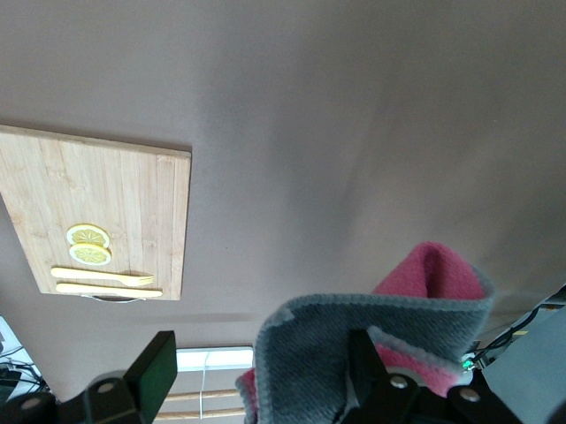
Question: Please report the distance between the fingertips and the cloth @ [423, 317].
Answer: 3.0 in

